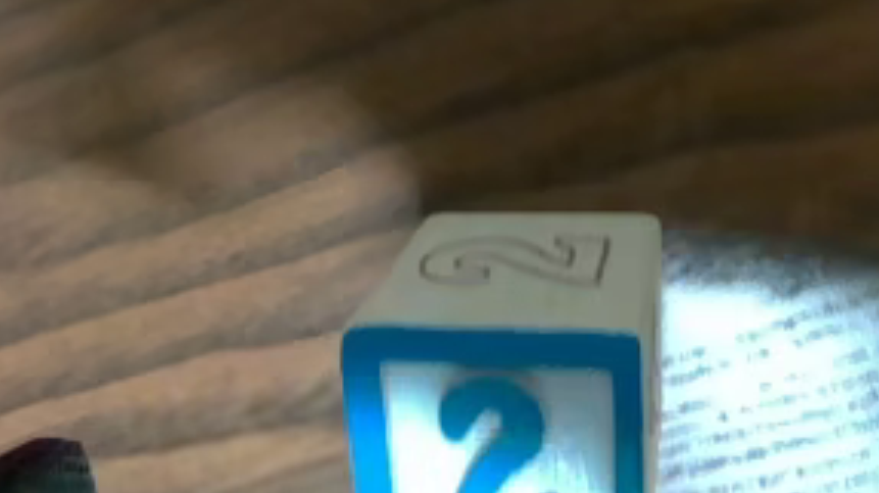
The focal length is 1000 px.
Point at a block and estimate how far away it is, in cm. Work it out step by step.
Position in the image: (500, 356)
Endpoints: (343, 396), (655, 405)
Size in pixels = √((655 - 343)² + (405 - 396)²) = 312 px
Physical size ≈ 3.0 cm
Distance = focal length × physical size / size in pixels = 1000 × 3.0 / 312 = 9.6 cm
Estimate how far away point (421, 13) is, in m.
0.118
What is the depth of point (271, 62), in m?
0.123
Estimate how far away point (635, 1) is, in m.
0.113
